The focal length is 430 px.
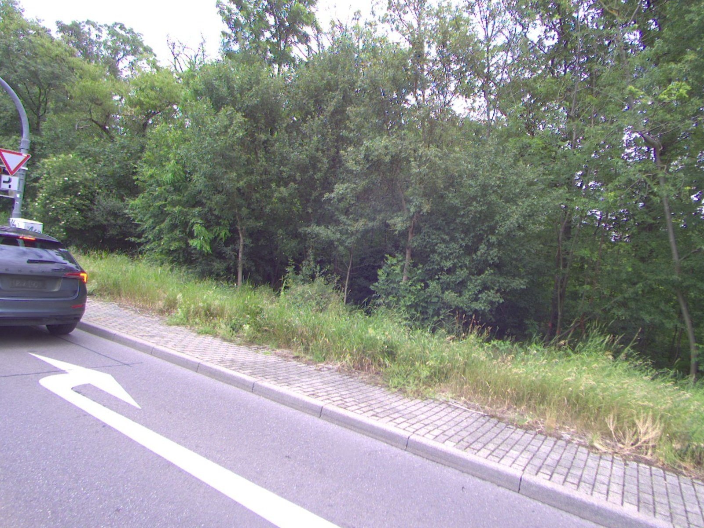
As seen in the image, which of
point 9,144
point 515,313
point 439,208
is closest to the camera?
point 439,208

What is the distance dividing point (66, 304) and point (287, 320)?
2.96 meters

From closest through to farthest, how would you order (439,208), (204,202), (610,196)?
(610,196) < (439,208) < (204,202)

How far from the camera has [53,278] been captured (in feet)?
19.9

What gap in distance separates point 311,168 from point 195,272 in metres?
5.18

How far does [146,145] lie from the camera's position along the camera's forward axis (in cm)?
1981

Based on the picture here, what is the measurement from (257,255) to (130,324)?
814cm

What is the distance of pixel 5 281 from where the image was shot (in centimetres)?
565

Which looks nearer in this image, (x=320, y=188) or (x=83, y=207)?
(x=320, y=188)

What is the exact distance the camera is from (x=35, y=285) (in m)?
5.90

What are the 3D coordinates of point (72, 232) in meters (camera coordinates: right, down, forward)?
(-11.81, -1.26, 19.36)

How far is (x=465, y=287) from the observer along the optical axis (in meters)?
10.4

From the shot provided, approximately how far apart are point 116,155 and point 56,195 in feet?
9.23

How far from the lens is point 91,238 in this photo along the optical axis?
19635 mm

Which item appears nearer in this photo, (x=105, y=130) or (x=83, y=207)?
(x=83, y=207)

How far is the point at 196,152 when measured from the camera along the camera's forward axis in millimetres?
14809

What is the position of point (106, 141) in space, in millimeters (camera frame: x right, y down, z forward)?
(-10590, -5103, 19789)

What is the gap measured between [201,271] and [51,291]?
8.97 meters

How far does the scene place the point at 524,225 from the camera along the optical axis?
974 centimetres

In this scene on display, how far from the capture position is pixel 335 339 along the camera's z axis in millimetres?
6529

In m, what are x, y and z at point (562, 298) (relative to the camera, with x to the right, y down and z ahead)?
(6.57, 1.06, 13.09)

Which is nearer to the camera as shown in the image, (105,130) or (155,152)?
(155,152)

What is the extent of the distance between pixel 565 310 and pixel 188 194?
13503 mm
